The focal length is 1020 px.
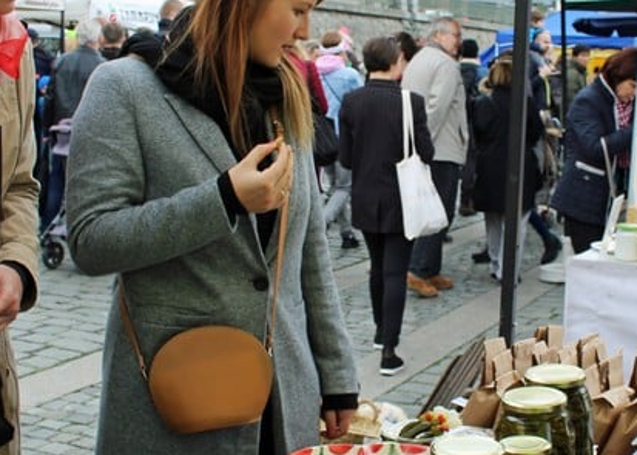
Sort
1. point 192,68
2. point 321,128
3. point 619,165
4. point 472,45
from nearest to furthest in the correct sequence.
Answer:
point 192,68 < point 321,128 < point 619,165 < point 472,45

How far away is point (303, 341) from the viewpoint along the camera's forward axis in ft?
8.19

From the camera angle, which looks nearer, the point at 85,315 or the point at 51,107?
the point at 85,315

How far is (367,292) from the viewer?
329 inches

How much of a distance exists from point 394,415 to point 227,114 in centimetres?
104

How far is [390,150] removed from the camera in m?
6.68

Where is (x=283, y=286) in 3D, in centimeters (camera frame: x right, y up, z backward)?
(-8, -14, -241)

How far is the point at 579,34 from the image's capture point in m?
17.8

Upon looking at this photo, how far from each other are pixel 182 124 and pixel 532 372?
0.93 meters

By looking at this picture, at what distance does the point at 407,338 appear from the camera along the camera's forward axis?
7.00 m

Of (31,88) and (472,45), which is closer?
(31,88)

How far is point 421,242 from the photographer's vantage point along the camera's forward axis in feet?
27.2

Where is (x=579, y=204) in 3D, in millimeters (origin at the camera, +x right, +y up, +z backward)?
(1864, 165, -7223)

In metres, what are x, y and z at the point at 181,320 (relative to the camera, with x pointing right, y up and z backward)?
(-0.30, -0.20, -2.29)

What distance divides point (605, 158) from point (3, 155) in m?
5.72

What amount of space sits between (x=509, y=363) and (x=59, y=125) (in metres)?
6.64

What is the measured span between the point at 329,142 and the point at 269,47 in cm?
398

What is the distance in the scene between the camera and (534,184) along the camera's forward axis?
8418 mm

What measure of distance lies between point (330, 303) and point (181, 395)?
0.57 meters

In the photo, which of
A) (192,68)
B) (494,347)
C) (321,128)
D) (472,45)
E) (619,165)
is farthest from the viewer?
(472,45)

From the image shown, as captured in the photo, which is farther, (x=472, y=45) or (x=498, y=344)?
(x=472, y=45)

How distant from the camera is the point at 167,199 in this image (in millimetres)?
2199

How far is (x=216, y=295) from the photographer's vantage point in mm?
2294
